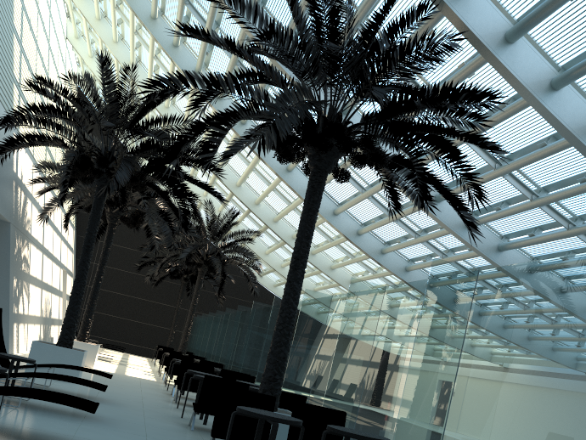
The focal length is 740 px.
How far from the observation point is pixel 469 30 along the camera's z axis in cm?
987

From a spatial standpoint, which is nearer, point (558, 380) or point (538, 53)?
point (558, 380)

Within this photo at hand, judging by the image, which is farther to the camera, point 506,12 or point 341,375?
point 506,12

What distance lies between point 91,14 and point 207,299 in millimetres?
16847

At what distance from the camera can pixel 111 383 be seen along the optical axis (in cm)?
1654

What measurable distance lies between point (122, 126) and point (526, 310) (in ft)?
34.0

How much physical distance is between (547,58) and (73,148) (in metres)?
9.81

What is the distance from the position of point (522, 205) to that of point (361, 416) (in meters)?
6.83

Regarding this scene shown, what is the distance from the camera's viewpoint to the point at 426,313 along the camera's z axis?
7.20 metres

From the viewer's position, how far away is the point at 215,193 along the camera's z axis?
1620 centimetres

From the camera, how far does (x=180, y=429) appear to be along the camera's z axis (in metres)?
10.8

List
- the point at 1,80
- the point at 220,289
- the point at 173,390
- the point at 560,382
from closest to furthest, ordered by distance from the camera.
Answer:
the point at 560,382
the point at 173,390
the point at 1,80
the point at 220,289

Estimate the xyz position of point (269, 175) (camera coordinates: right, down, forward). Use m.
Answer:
(-0.79, -1.48, 25.84)

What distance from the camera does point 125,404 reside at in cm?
1258

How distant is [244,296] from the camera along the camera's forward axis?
40.7m

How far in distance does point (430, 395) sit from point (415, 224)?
1336cm

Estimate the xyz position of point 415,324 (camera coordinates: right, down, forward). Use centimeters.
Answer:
(145, 123, 863)

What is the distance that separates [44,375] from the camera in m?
9.82

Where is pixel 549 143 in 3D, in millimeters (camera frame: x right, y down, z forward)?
(4346, -1270, 12677)

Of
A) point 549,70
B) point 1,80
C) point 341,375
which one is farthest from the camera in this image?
point 1,80

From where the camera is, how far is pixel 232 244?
93.6 feet

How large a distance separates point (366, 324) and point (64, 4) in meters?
27.9

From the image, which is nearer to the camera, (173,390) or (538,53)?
(538,53)
